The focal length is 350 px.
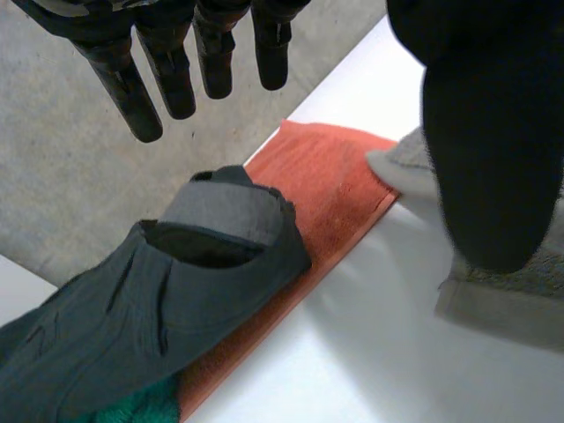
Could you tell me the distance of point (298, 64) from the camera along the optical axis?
2.017 feet

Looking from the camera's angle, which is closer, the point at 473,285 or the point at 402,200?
the point at 473,285

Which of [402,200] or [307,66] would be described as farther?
[307,66]

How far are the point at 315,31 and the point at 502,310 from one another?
588 mm

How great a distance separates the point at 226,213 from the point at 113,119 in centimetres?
41.2

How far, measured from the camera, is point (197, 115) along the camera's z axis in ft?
1.948

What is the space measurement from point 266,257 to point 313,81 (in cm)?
52.6

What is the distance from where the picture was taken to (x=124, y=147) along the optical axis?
1.893ft

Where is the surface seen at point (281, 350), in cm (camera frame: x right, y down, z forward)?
(-0.1, 8.6, 21.7)

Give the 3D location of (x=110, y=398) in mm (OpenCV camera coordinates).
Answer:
(-104, 111, 206)

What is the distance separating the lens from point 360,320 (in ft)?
0.624

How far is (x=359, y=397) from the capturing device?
0.534 ft

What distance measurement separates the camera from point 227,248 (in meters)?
0.246

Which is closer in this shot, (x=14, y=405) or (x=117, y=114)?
(x=14, y=405)

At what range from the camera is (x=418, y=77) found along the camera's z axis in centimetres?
33.8

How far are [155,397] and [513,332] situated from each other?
0.736ft

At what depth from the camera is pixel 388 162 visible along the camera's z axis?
0.822ft

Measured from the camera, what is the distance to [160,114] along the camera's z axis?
1.896ft

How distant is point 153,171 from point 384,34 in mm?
439

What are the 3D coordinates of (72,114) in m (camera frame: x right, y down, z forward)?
(-0.332, -0.159, 0.542)

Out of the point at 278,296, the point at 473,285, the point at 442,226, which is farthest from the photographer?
the point at 278,296

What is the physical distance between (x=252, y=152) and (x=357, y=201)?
411mm

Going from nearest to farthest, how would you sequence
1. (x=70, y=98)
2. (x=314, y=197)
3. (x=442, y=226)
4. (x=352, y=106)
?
(x=442, y=226)
(x=314, y=197)
(x=352, y=106)
(x=70, y=98)
